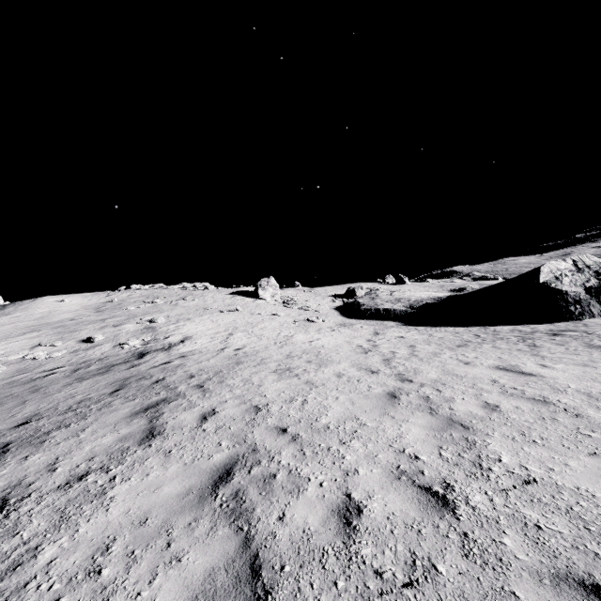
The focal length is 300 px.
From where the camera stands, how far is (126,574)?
9.68 ft

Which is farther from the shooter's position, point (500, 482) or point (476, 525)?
point (500, 482)

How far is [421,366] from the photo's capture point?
950 centimetres

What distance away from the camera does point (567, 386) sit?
6730 millimetres

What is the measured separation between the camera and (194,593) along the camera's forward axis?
2680 mm

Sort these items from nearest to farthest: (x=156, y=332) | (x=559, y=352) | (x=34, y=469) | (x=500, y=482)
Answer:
(x=500, y=482) → (x=34, y=469) → (x=559, y=352) → (x=156, y=332)

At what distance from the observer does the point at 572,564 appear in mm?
2531

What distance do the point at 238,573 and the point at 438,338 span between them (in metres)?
16.6

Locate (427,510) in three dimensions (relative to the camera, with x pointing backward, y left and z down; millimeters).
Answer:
(-3299, -1397, 2304)

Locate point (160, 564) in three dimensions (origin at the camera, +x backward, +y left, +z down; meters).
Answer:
(-3.02, 1.41, 2.65)

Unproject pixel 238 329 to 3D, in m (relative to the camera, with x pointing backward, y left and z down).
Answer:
(-22.95, 4.70, 2.19)

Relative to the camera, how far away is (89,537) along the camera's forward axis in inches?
137

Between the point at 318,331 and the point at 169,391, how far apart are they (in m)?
13.6

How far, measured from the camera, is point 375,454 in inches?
176

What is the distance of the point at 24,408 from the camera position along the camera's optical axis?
28.7 feet

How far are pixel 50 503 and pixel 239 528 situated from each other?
2.90m

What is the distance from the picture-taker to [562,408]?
18.5 feet

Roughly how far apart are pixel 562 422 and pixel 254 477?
518cm

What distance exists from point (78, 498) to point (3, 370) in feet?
50.3

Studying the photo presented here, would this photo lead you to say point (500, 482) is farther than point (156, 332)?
No

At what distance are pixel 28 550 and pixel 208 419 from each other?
3.24 m

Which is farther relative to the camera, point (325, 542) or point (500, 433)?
point (500, 433)

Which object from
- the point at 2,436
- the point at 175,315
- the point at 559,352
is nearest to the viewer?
the point at 2,436
